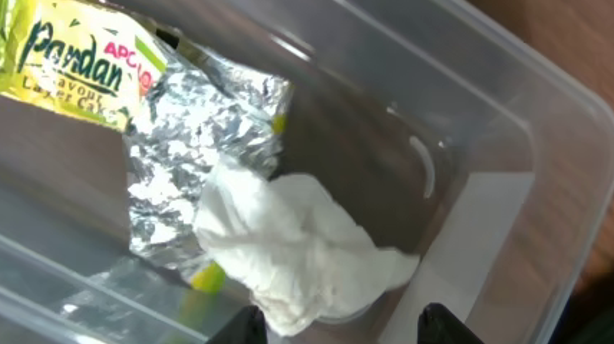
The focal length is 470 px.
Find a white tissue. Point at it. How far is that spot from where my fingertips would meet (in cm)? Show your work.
Where the fingertips would meet: pixel (339, 328), depth ≈ 9.5 cm
White tissue: pixel (337, 268), depth ≈ 19.2 cm
Ahead = object depth − fingertip depth = 19.2 − 9.5 = 9.7 cm
Right of the fingertips ≈ -0.2 cm
Down from the fingertips ≈ 0.9 cm
Distance = √(ahead² + right² + down²) = √(9.7² + (-0.2)² + 0.9²) = 9.7 cm
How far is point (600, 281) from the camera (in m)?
0.26
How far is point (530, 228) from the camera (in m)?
0.16
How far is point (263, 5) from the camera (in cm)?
22.2
